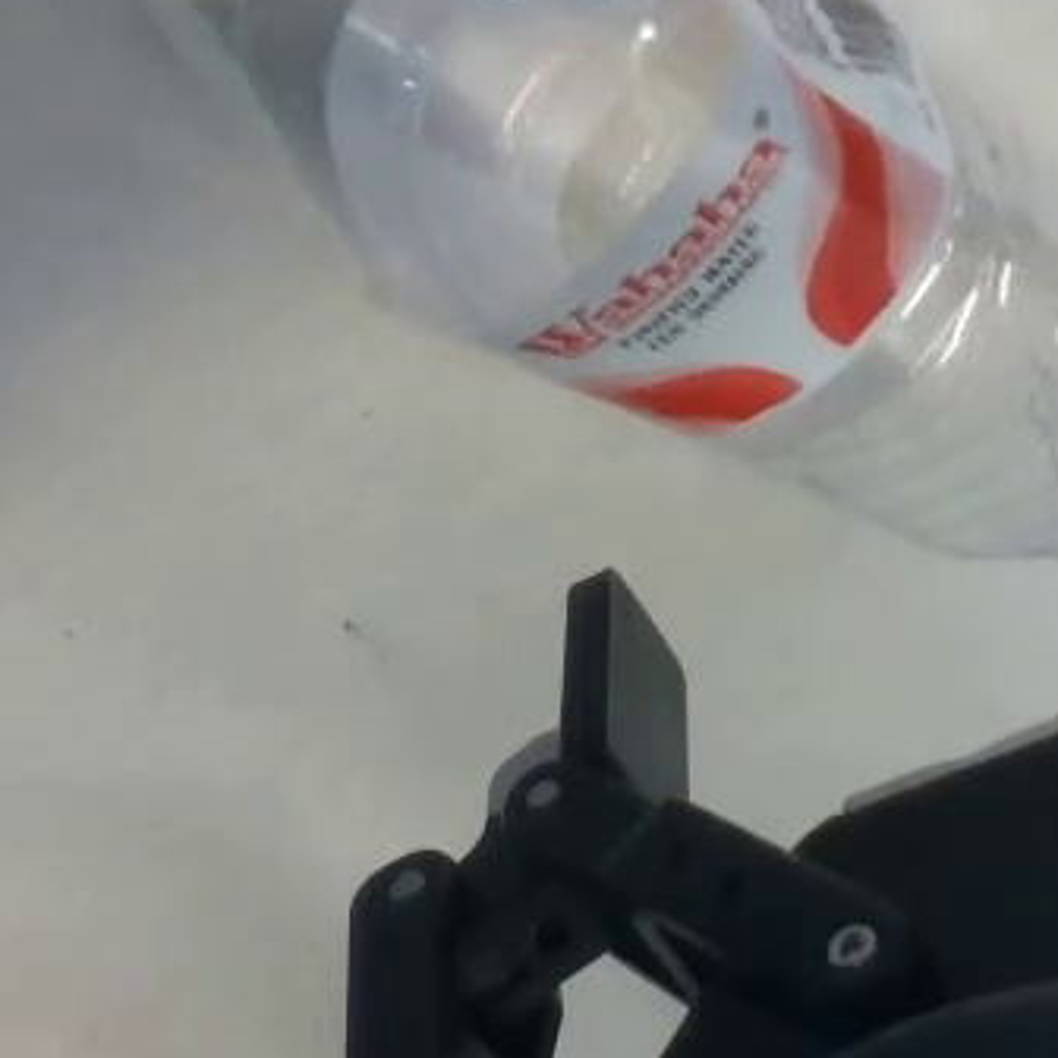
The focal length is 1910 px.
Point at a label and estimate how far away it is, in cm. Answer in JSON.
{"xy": [760, 266], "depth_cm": 23.8}
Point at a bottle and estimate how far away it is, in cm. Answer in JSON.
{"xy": [684, 187], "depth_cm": 22.2}
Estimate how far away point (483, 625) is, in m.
0.392
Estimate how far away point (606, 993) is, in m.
0.583
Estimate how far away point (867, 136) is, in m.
0.239
